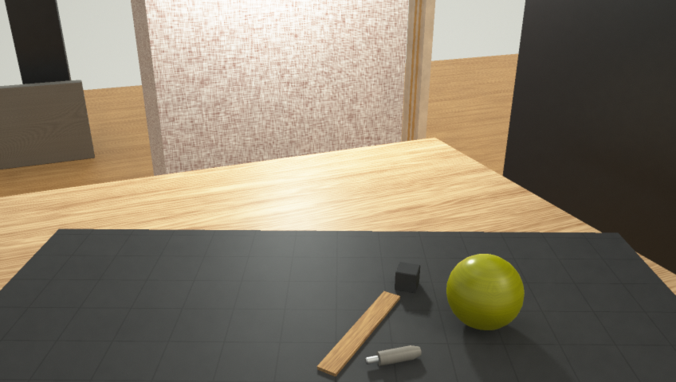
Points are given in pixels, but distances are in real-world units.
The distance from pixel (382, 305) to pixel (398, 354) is 77 mm.
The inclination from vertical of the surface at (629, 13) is 0°.
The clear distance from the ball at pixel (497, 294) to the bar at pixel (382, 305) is 51 mm.
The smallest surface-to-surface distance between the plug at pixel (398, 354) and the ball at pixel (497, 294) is 47 mm.
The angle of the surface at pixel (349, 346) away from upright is 90°.
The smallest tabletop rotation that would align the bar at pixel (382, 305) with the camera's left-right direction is 60°.
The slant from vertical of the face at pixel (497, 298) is 24°.
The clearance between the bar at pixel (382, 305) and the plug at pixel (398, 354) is 14 mm.
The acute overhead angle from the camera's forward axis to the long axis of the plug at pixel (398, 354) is 74°.
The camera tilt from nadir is 66°.
